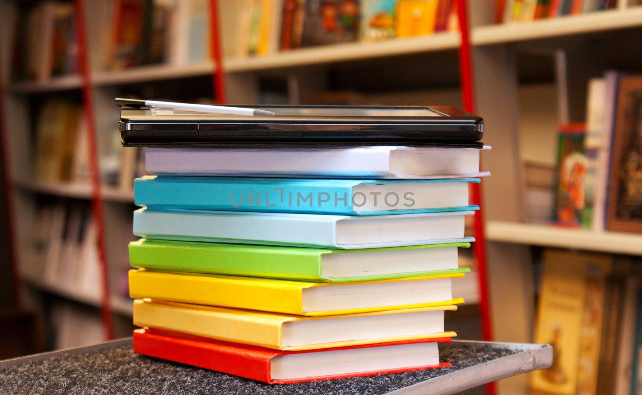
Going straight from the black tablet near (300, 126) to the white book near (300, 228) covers 7 cm.
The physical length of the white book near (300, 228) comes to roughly 24 cm.
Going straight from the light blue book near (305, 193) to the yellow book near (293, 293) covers 7 cm.
